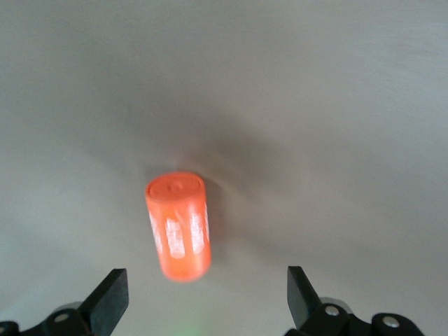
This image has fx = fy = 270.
[request] Horizontal and vertical move so the jaws point at the orange cylinder?
[reply] Left by 0.026 m, up by 0.018 m
[request] Distance the end effector must still advance to come level with the orange cylinder?
[reply] 0.043 m
